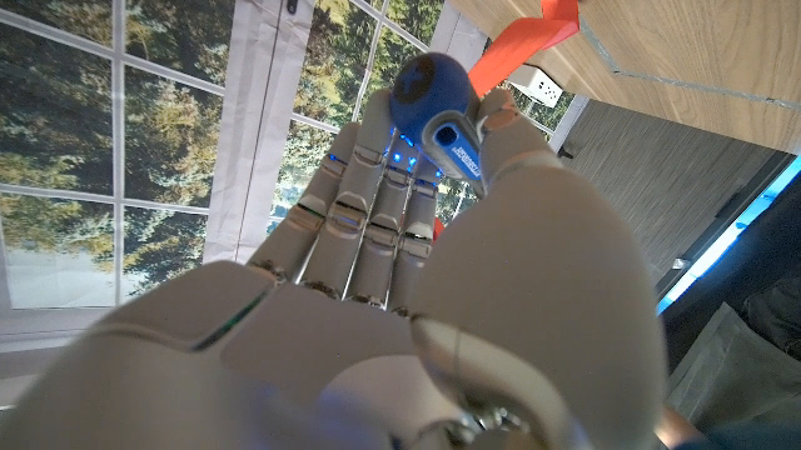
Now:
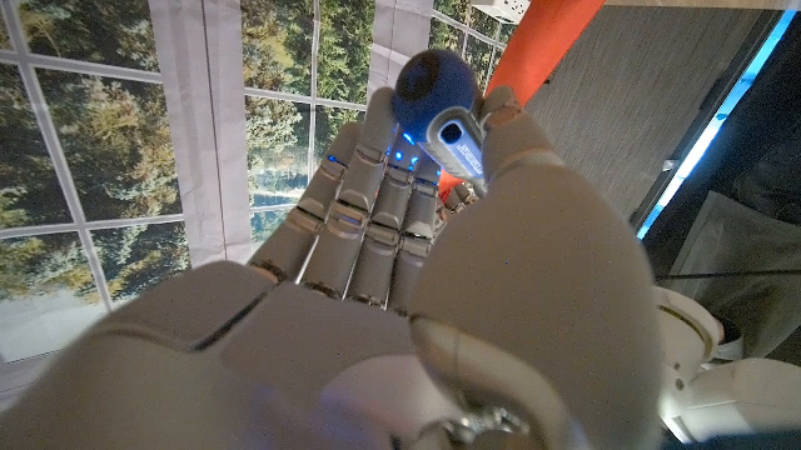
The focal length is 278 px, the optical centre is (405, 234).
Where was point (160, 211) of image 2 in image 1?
[190, 202]
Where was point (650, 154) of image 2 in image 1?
[662, 248]
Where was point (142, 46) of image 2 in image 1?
[215, 64]
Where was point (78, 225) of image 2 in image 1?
[116, 199]
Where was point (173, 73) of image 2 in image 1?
[235, 89]
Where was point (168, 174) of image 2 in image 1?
[206, 172]
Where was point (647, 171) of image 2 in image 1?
[657, 264]
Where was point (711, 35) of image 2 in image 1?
[733, 151]
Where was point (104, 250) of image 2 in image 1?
[131, 226]
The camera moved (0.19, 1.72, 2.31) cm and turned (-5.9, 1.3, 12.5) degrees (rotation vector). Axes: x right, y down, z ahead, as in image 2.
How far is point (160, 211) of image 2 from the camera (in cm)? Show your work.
Same point in image 1: (190, 202)
Lens distortion: small
Without the rotation = (190, 202) rotated by (5.9, -1.3, -12.5) degrees = (173, 222)
Parallax in x = 173 − 160 = 13 px
Pixels from centre = 173 − 405 = -232 px
Depth = (focal length × move right − pixels from centre × move ahead) / parallax = (278 × 0.19 − (-232) × 2.31) / 13 = (52.82 − (-535.92)) / 13 = 588.74 / 13 = 45.3 cm
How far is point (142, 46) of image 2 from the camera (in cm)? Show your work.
Same point in image 1: (215, 64)
Lens distortion: small, but non-square pixels can throw off triangulation
Estimated depth ≈ 35.9 cm
